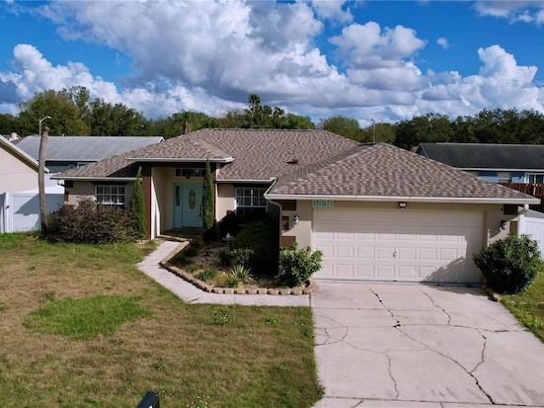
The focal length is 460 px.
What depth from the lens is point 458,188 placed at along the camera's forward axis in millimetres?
12354

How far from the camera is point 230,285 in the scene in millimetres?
11866

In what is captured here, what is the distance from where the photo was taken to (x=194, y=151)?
717 inches

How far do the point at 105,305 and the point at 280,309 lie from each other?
3.93 meters

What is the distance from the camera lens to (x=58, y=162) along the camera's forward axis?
3896 cm

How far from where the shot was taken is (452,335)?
8899mm

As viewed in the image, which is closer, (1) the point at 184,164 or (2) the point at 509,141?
(1) the point at 184,164

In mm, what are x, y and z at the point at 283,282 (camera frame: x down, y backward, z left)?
(2035, -11973, -311)

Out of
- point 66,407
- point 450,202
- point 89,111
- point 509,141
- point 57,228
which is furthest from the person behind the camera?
point 89,111

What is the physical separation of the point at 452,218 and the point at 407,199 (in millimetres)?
1520

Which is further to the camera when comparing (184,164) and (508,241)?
(184,164)

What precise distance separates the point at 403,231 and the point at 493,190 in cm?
266

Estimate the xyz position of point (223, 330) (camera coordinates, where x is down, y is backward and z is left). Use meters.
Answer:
(2.46, -8.96, 0.94)

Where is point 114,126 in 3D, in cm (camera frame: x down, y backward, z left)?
(-1184, -7119, 2427)

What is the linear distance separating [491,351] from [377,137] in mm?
55476

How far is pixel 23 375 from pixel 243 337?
360 centimetres

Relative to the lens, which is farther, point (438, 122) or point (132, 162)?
point (438, 122)

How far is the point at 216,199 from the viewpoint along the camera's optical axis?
18357 millimetres

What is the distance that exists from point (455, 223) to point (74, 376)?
977 centimetres

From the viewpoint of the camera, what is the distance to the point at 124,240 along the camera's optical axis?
1731 centimetres

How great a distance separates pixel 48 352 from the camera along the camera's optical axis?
26.0 feet

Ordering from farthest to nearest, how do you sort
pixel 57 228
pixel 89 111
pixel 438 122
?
pixel 89 111
pixel 438 122
pixel 57 228

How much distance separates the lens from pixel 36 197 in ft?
64.9
